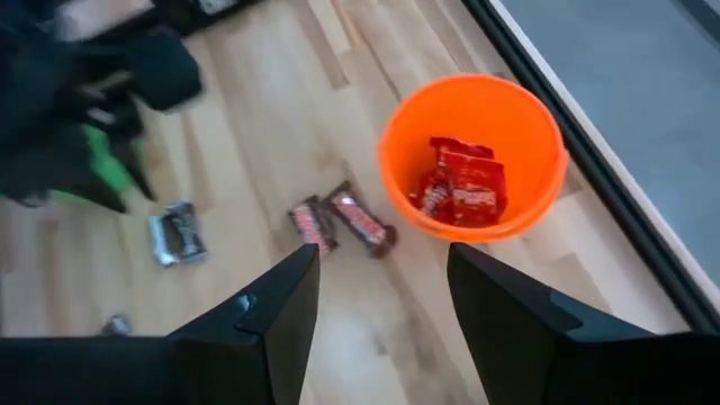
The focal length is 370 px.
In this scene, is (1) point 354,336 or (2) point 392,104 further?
(2) point 392,104

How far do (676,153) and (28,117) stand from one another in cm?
158.8

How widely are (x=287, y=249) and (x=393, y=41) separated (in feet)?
1.002

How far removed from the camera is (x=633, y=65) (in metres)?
1.305

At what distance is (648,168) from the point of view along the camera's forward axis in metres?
1.197

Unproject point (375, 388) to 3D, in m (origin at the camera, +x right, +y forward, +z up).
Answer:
(0.016, 0.371, -0.190)

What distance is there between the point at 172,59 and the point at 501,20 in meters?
0.392

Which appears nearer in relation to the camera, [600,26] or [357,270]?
[357,270]

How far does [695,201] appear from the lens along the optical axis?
114.6 cm

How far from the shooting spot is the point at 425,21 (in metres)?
0.489

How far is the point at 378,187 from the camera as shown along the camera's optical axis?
43.3cm

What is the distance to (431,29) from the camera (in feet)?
1.588

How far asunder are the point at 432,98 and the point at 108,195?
28.2 centimetres

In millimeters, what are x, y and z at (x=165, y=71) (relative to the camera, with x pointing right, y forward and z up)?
(-124, 234, 84)

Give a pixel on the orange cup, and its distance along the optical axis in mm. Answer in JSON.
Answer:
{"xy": [512, 118], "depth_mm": 337}

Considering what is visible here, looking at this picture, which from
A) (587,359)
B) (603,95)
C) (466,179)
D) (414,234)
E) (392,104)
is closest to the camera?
(587,359)

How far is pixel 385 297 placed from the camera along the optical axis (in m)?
0.395

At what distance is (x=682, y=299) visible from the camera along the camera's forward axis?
0.337 metres
